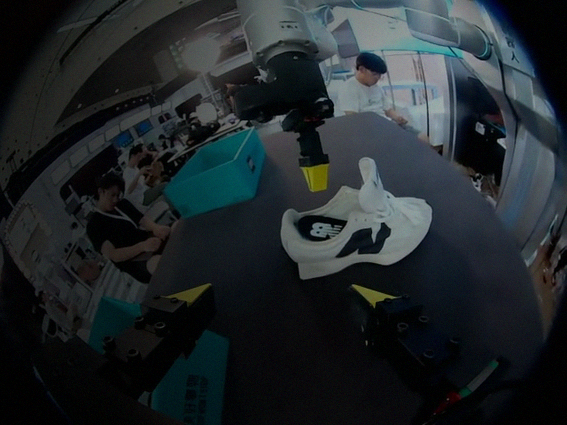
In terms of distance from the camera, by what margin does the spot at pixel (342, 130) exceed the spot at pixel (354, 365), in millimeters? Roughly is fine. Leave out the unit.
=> 587
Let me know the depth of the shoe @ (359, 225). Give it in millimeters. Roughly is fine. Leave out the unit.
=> 254
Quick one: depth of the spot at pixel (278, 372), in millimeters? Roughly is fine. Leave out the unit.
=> 211
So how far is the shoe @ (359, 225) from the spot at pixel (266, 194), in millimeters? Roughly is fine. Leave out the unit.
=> 362
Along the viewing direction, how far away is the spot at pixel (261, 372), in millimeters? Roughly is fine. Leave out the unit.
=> 216
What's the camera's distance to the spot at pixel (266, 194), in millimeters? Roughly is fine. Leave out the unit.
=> 569
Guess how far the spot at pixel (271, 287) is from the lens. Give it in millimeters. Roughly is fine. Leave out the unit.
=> 333
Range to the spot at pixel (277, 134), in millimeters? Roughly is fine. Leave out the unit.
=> 1019
